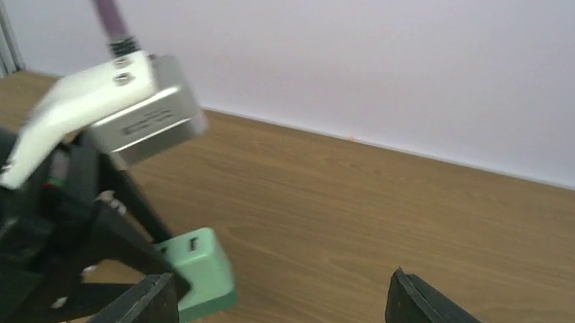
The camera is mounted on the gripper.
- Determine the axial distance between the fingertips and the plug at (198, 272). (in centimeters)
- 9.7 centimeters
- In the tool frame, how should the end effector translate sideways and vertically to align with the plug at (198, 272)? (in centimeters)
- left: 4.6 centimeters, down: 7.9 centimeters
